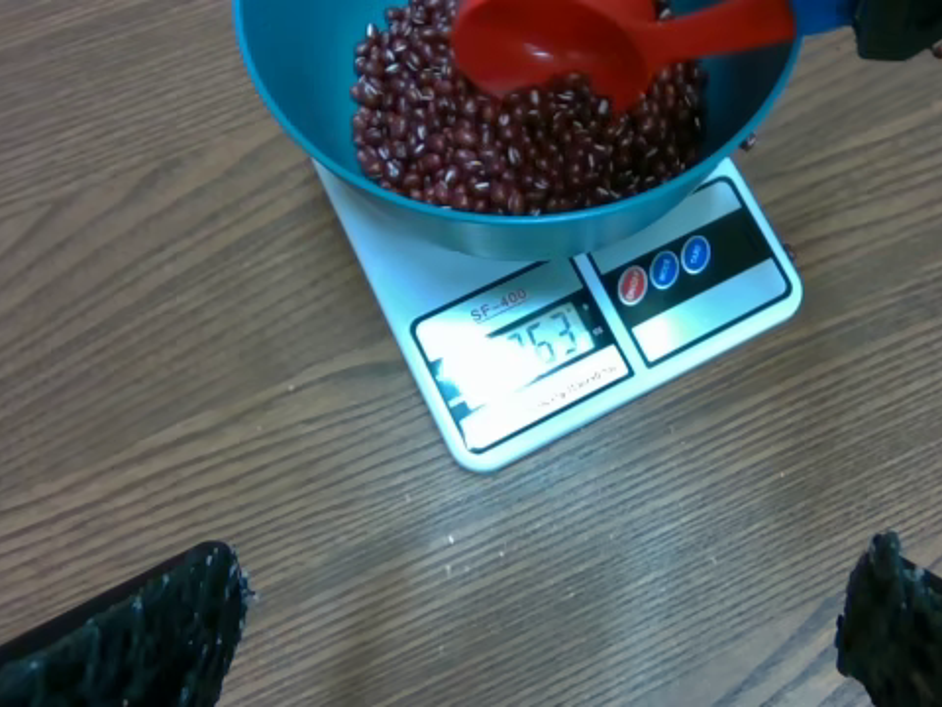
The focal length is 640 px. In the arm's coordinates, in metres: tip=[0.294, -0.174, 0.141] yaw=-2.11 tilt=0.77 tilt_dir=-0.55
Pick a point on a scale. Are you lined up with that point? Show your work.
Scale: pixel (538, 342)
Going straight down, the gripper lands at: (545, 571)
Error right in the picture ≈ -0.004 m
Error up in the picture ≈ 0.082 m
Picture right, in the arm's axes = (cos(yaw), sin(yaw)) = (cos(-2.11), sin(-2.11)) = (-0.513, -0.858)
Picture up, in the arm's axes = (-sin(yaw), cos(yaw)) = (0.858, -0.513)
Move = error right * picture right + error up * picture up = -0.004 * (-0.513, -0.858) + 0.082 * (0.858, -0.513) = (0.072, -0.039) m
New position = tip + move = (0.294, -0.174) + (0.072, -0.039) = (0.366, -0.213) m
Distance to move = sqrt(0.072^2 + (-0.039)^2) = 0.082 m
Lined up (within 0.02 m)? 0.082 >= 0.02, so no
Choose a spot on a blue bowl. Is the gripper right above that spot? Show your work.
Blue bowl: pixel (303, 36)
Going straight down, the gripper lands at: (545, 571)
Error right in the picture ≈ -0.085 m
Error up in the picture ≈ 0.171 m
Picture right, in the arm's axes = (cos(yaw), sin(yaw)) = (cos(-2.11), sin(-2.11)) = (-0.513, -0.858)
Picture up, in the arm's axes = (-sin(yaw), cos(yaw)) = (0.858, -0.513)
Move = error right * picture right + error up * picture up = -0.085 * (-0.513, -0.858) + 0.171 * (0.858, -0.513) = (0.190, -0.015) m
New position = tip + move = (0.294, -0.174) + (0.190, -0.015) = (0.484, -0.189) m
Distance to move = sqrt(0.190^2 + (-0.015)^2) = 0.191 m
Lined up (within 0.02 m)? 0.191 >= 0.02, so no
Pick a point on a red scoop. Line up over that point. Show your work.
Red scoop: pixel (524, 40)
Going straight down, the gripper lands at: (545, 571)
Error right in the picture ≈ -0.010 m
Error up in the picture ≈ 0.173 m
Picture right, in the arm's axes = (cos(yaw), sin(yaw)) = (cos(-2.11), sin(-2.11)) = (-0.513, -0.858)
Picture up, in the arm's axes = (-sin(yaw), cos(yaw)) = (0.858, -0.513)
Move = error right * picture right + error up * picture up = -0.010 * (-0.513, -0.858) + 0.173 * (0.858, -0.513) = (0.154, -0.080) m
New position = tip + move = (0.294, -0.174) + (0.154, -0.080) = (0.448, -0.254) m
Distance to move = sqrt(0.154^2 + (-0.080)^2) = 0.174 m
Lined up before the move (within 0.02 m)? 0.174 >= 0.02, so no
